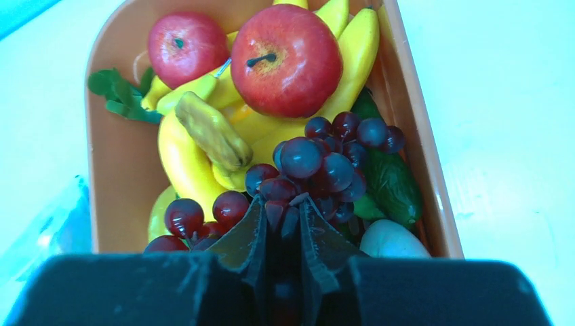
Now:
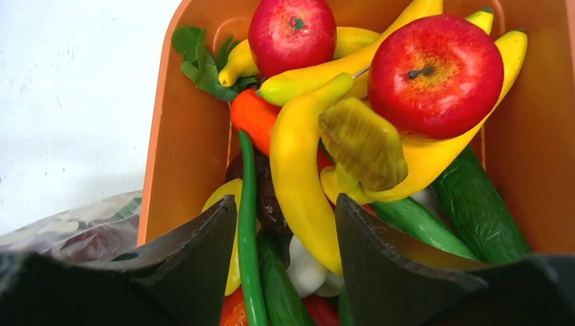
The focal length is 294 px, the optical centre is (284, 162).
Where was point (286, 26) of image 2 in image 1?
[170, 48]
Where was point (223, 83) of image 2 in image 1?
[146, 109]
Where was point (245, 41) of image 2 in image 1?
hidden
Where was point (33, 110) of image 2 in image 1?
[37, 169]
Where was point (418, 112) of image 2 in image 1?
[262, 96]
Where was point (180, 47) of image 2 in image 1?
[98, 90]
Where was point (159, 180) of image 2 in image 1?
[104, 204]
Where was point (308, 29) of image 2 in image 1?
[189, 45]
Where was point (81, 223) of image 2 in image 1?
hidden
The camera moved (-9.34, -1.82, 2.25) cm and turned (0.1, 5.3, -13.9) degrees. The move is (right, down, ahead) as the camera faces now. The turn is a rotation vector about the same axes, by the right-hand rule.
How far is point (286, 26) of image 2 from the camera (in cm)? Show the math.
Match in image 1: (170, 48)
Lens distortion: small
Without the rotation = (170, 48) rotated by (-0.1, -5.3, 13.9) degrees = (170, 16)
Parallax in x = 170 - 286 = -116 px
Pixels from centre = 170 - 284 = -114 px
Depth = (focal length · move right - pixels from centre · move ahead) / parallax = (294 · (-9.34) - (-114) · 2.25) / (-116) = (-2745.96 - (-256.5)) / (-116) = -2489.46 / (-116) = 21.5 cm
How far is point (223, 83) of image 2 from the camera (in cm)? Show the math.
Match in image 1: (146, 109)
Lens distortion: small
Without the rotation = (146, 109) rotated by (-0.1, -5.3, 13.9) degrees = (129, 71)
Parallax in x = 129 - 223 = -94 px
Pixels from centre = 129 - 284 = -155 px
Depth = (focal length · move right - pixels from centre · move ahead) / parallax = (294 · (-9.34) - (-155) · 2.25) / (-94) = (-2745.96 - (-348.75)) / (-94) = -2397.21 / (-94) = 25.5 cm
